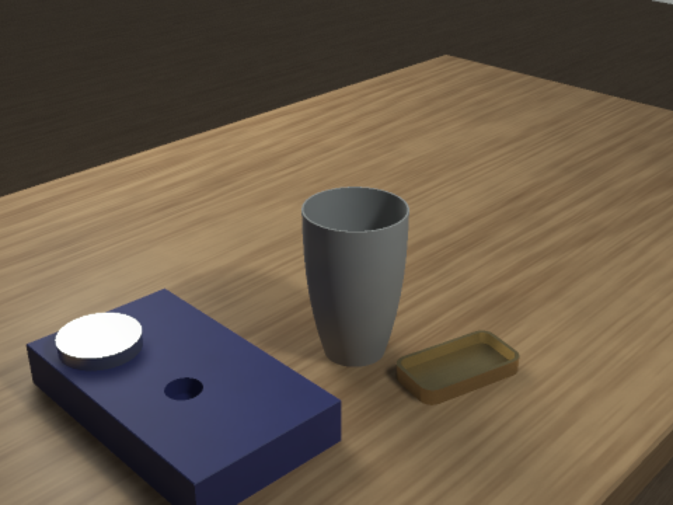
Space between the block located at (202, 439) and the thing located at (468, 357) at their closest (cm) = 5.8
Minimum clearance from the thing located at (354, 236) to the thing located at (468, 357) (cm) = 1.4
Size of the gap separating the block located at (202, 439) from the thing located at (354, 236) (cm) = 4.1
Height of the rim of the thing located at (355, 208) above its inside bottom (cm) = 9.7
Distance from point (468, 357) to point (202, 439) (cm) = 18.8
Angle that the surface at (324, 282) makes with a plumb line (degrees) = 4
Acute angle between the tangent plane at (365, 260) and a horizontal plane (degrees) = 88
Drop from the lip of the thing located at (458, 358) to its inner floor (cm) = 0.8
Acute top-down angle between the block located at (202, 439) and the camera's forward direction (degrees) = 43
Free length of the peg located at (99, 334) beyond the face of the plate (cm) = 0.9
